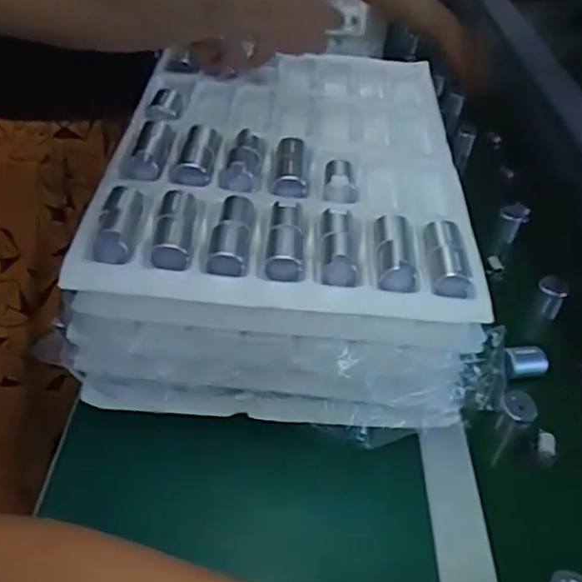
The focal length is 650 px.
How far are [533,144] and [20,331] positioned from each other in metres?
0.925

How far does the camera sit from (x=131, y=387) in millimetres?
533

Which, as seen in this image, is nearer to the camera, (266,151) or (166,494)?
(166,494)

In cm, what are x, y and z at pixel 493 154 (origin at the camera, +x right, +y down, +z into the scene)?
(35.2, -23.7, 112.9)

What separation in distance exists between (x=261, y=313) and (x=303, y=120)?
32.3cm

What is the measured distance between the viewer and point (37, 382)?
0.689 m

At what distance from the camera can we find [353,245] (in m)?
0.518

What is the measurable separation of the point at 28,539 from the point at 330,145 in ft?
1.514

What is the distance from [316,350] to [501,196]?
0.585 metres

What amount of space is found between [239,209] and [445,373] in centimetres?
22.0

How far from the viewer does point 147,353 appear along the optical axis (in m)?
0.516

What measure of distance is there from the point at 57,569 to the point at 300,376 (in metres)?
0.235

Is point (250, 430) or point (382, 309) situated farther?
point (250, 430)

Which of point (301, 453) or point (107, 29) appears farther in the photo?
point (301, 453)

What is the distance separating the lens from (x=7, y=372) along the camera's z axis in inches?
27.50

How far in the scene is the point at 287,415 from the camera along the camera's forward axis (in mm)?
550

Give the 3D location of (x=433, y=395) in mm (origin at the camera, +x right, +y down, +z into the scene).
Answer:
(114, 84, 523)

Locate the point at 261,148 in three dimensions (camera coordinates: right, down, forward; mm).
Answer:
(-30, -141, 644)

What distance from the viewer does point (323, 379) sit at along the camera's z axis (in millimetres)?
524

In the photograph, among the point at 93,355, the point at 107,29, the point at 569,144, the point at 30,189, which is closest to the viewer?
the point at 107,29

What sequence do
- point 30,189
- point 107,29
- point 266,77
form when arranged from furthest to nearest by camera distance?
point 266,77, point 30,189, point 107,29

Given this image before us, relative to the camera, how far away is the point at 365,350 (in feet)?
1.657

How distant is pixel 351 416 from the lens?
54.6cm
